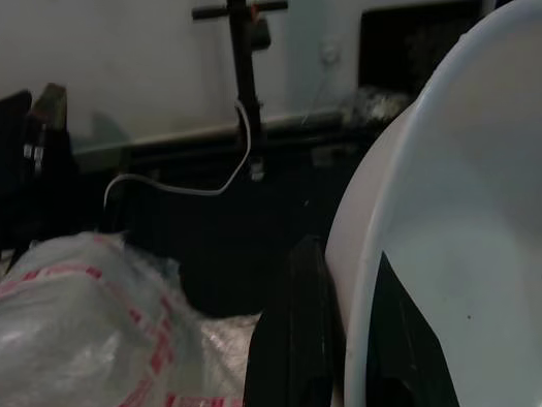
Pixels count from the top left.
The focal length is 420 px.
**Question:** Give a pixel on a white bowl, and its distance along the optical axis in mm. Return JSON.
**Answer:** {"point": [480, 230], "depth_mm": 136}

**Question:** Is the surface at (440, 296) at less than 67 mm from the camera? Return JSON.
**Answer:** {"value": false}

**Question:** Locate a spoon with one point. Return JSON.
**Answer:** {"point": null}

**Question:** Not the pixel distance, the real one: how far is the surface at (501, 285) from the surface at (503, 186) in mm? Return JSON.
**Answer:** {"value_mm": 34}

